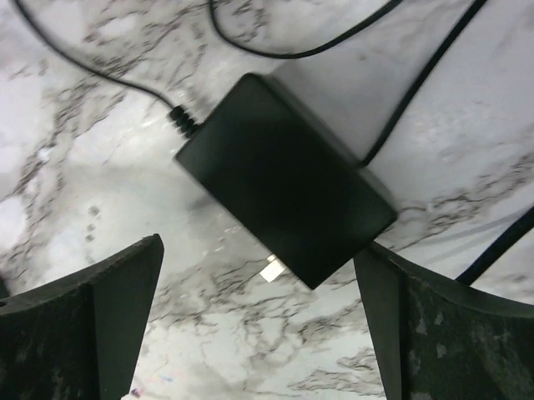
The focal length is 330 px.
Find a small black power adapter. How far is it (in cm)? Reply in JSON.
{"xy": [269, 162], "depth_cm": 11.4}
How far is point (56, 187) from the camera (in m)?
0.174
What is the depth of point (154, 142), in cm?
15.3
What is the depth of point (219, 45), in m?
0.130
